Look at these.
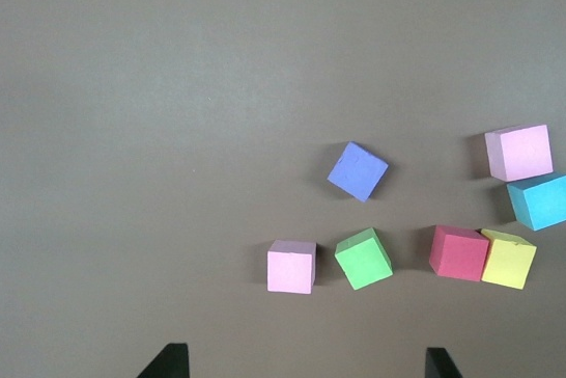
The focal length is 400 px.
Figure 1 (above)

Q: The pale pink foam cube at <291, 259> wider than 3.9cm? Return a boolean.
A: True
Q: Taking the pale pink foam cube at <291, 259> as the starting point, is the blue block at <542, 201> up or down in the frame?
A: Up.
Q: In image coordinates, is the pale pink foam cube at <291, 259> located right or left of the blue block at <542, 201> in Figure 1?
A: Left.
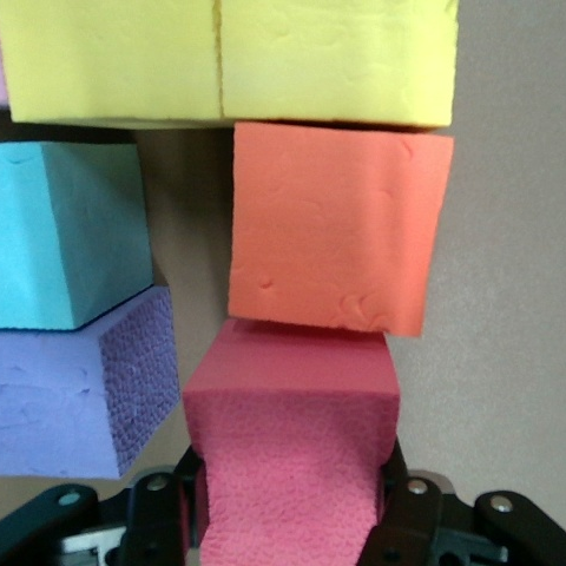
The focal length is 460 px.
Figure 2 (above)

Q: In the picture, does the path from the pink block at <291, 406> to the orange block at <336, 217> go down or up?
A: Up.
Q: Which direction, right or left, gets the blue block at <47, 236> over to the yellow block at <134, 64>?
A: Right.
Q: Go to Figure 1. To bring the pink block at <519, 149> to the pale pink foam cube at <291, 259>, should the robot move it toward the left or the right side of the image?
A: Left.
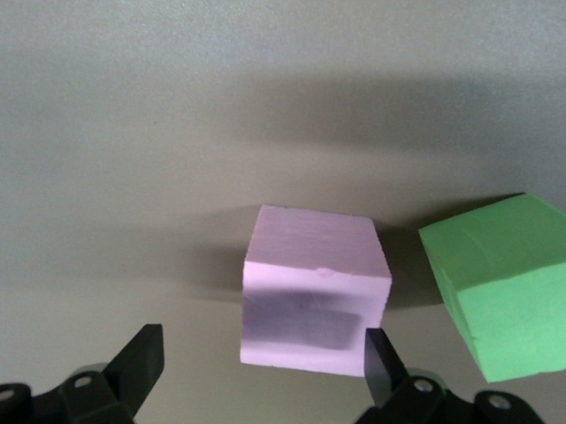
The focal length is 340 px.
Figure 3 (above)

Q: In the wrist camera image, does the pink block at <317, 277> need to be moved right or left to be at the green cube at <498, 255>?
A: Right.
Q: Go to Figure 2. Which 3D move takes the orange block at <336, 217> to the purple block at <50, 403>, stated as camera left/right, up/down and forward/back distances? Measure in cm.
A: Left: 10.0cm, then down: 6.1cm, then forward: 2.7cm.
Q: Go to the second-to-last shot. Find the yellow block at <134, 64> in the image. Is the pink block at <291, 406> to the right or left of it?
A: Right.
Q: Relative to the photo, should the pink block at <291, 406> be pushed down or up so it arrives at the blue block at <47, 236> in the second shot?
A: Up.
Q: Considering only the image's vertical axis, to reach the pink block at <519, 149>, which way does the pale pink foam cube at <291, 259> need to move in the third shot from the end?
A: Up.
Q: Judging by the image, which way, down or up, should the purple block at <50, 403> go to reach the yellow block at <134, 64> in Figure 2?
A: Up.
